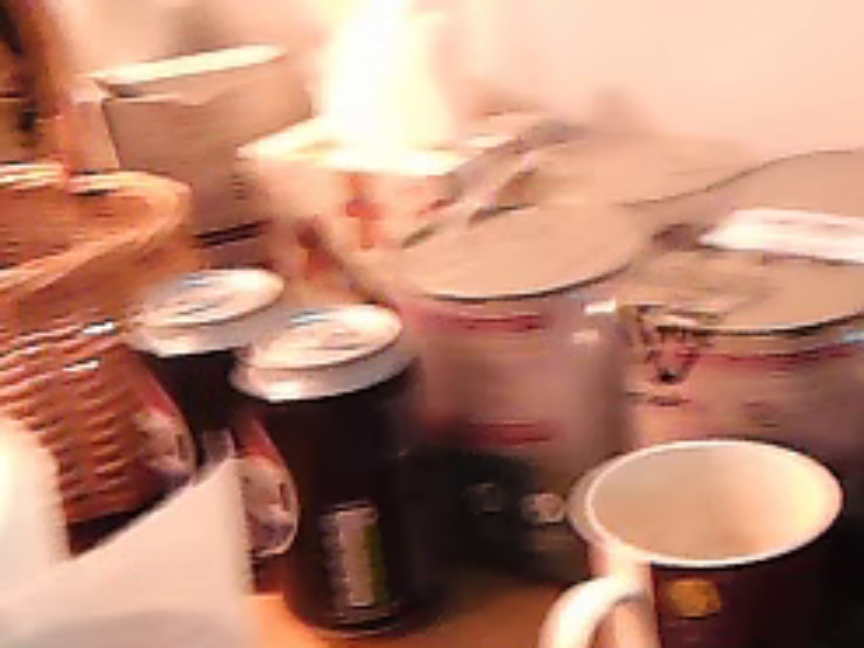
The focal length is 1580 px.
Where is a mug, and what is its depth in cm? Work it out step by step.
Pixel: (704, 527)
Edges: (594, 581), (815, 611)
Apparent size = sqrt((815 - 594)^2 + (611 - 581)^2) = 223 px
Real size ≈ 7.2 cm
Depth = focal length * real size / apparent size = 1580 * 7.2 / 223 = 51.0 cm
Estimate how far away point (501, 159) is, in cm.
73.2
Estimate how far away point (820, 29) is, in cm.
69.3
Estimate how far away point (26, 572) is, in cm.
22.7
